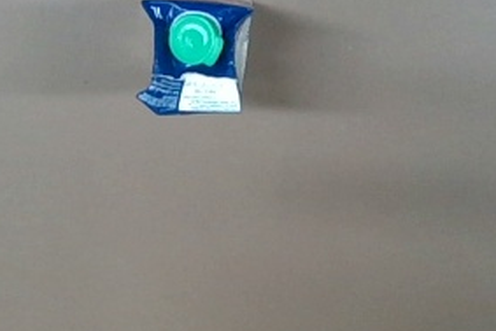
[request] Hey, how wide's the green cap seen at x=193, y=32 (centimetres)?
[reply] 3.2cm.
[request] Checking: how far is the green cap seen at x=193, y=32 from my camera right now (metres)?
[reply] 0.417m.
